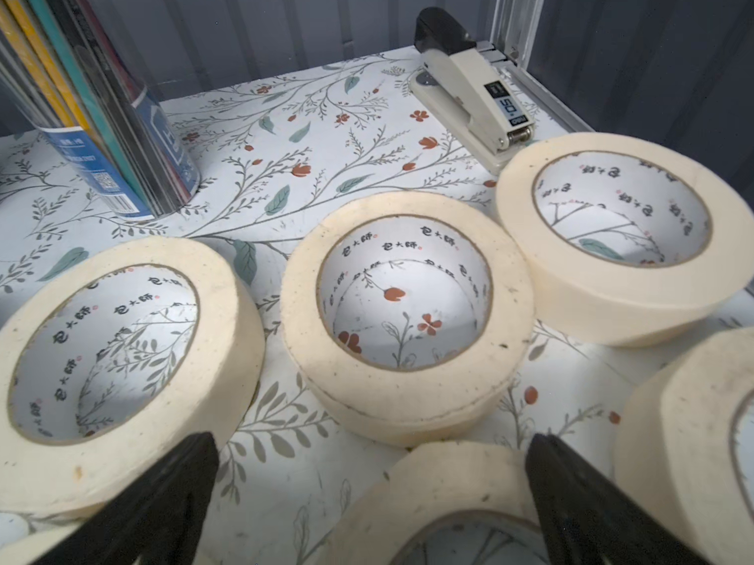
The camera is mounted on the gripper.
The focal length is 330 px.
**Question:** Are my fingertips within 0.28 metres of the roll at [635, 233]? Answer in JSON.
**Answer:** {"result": true}

